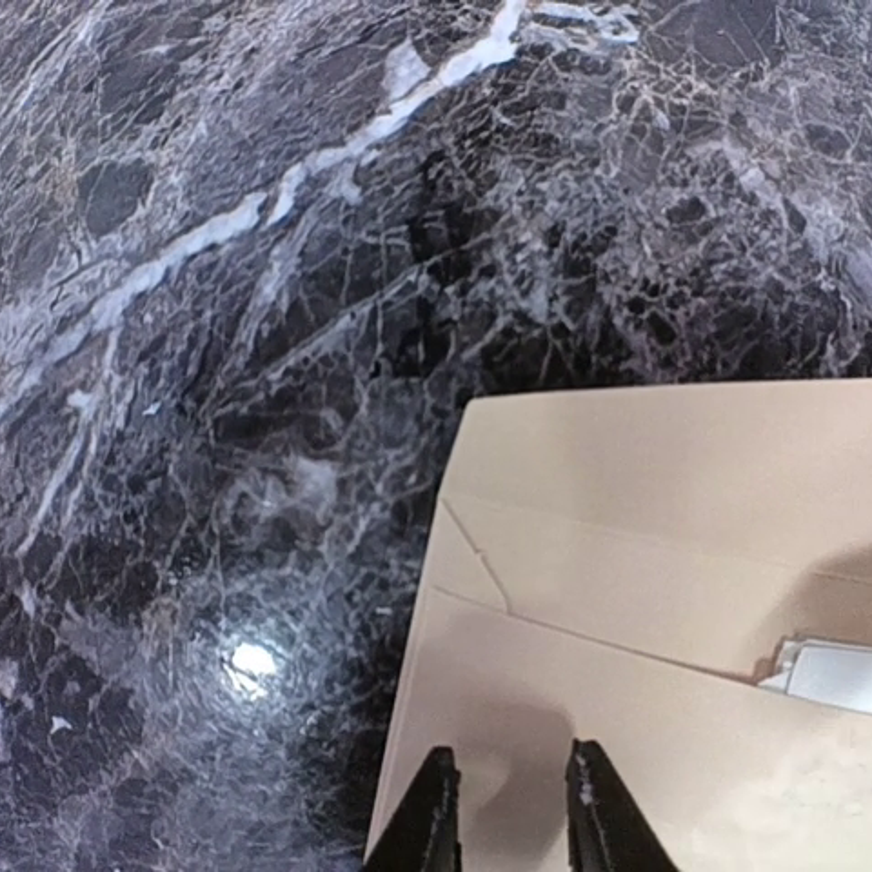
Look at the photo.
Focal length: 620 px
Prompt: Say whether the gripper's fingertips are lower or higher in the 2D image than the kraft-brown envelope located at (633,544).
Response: lower

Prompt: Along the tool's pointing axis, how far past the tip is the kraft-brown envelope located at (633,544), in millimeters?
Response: 21 mm

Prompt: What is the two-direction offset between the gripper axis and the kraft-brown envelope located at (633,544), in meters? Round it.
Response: right by 0.02 m, up by 0.03 m

